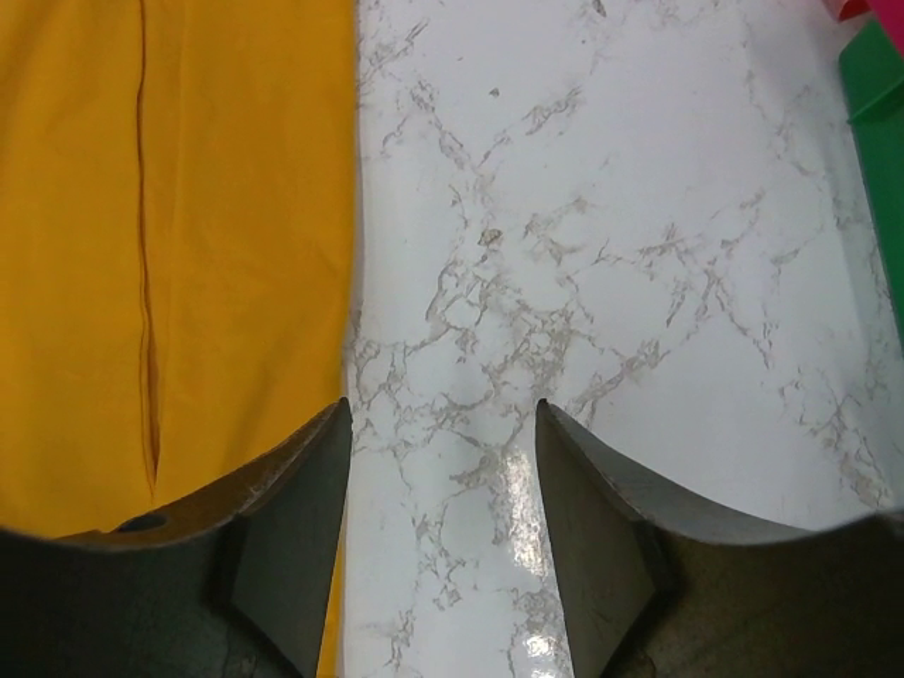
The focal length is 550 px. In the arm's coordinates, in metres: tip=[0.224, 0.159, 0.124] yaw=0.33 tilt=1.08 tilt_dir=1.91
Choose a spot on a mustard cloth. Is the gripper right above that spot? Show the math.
Mustard cloth: at (177, 133)
Going straight down, the gripper lands at: (448, 435)
Offset right in the image ~ -0.136 m
Offset up in the image ~ 0.151 m
Image right, in the arm's axes = (cos(yaw), sin(yaw)) = (cos(0.33), sin(0.33)) = (0.946, 0.324)
Image up, in the arm's axes = (-sin(yaw), cos(yaw)) = (-0.324, 0.946)
Move = offset right * image right + offset up * image up = -0.136 * (0.946, 0.324) + 0.151 * (-0.324, 0.946) = (-0.178, 0.099) m
Goal = tip + move = (0.224, 0.159) + (-0.178, 0.099) = (0.046, 0.258) m
Distance to move = sqrt((-0.178)**2 + 0.099**2) = 0.204 m
Lined up (within 0.02 m)? 0.204 >= 0.02, so no
